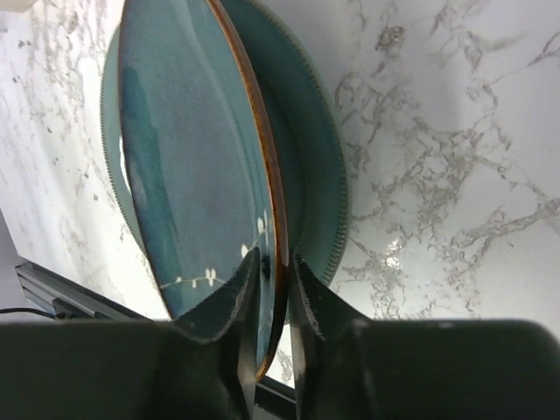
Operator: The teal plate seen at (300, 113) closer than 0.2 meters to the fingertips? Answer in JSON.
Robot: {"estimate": true}
